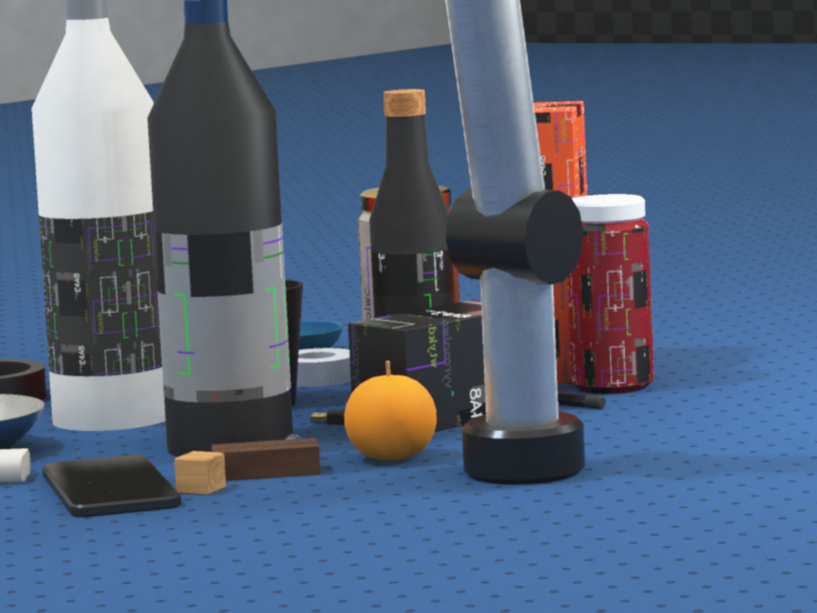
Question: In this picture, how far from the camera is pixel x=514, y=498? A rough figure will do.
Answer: 188 cm.

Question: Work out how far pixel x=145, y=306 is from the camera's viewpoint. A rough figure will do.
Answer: 217 cm.

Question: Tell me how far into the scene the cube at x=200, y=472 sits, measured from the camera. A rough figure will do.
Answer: 193 cm.

